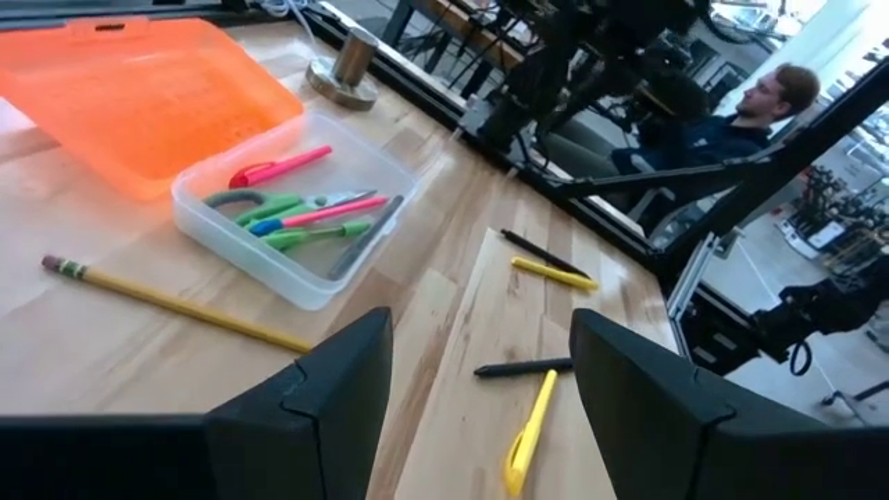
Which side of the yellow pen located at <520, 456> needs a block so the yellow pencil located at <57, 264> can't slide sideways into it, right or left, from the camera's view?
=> Left
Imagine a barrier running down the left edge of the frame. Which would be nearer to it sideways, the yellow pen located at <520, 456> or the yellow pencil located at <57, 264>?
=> The yellow pencil
